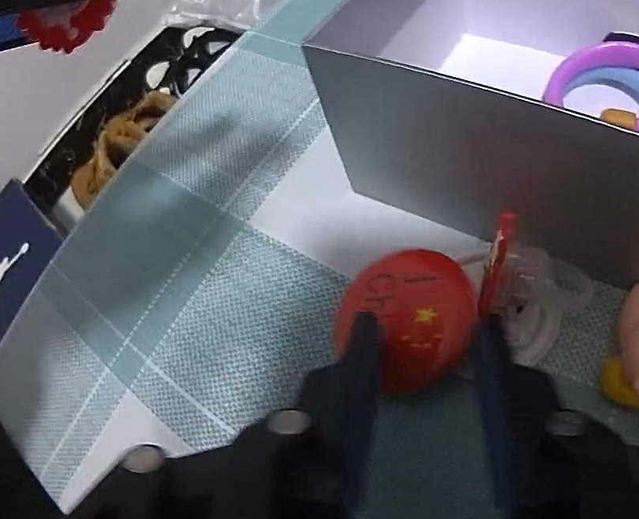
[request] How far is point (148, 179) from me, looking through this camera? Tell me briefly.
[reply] Looking through the camera, point (148, 179) is about 199 millimeters away.
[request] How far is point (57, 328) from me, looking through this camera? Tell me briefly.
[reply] Looking through the camera, point (57, 328) is about 177 millimeters away.
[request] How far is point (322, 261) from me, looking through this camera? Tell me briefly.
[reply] Looking through the camera, point (322, 261) is about 158 millimeters away.
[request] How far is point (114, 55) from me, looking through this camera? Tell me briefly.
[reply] Looking through the camera, point (114, 55) is about 914 millimeters away.
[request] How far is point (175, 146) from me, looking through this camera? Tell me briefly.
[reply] Looking through the camera, point (175, 146) is about 204 millimeters away.
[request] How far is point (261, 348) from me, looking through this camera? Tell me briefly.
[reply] Looking through the camera, point (261, 348) is about 150 millimeters away.
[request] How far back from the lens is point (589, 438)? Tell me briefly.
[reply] The depth of point (589, 438) is 67 millimeters.
